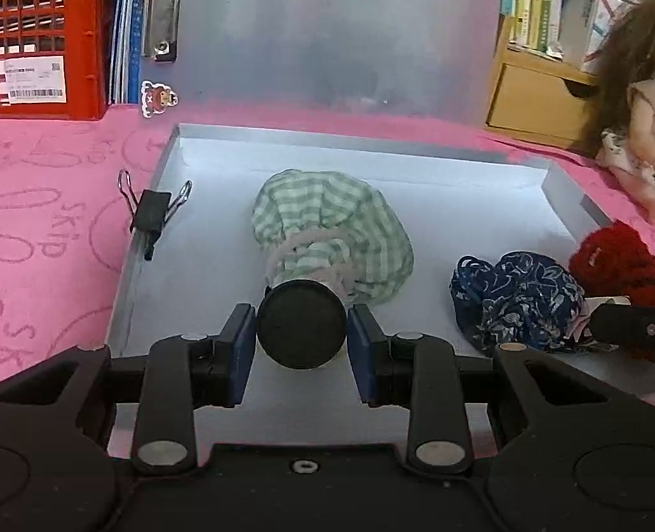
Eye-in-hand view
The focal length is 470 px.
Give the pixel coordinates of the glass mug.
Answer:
This image doesn't seem to have a glass mug in it.
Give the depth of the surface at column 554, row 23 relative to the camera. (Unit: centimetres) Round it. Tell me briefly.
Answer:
About 46cm from the camera.
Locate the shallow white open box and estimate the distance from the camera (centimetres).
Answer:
column 204, row 156, 31cm
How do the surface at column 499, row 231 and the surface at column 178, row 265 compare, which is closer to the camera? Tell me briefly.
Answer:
The surface at column 178, row 265.
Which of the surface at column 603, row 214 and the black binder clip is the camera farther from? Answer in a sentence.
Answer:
I'd go with the surface at column 603, row 214.
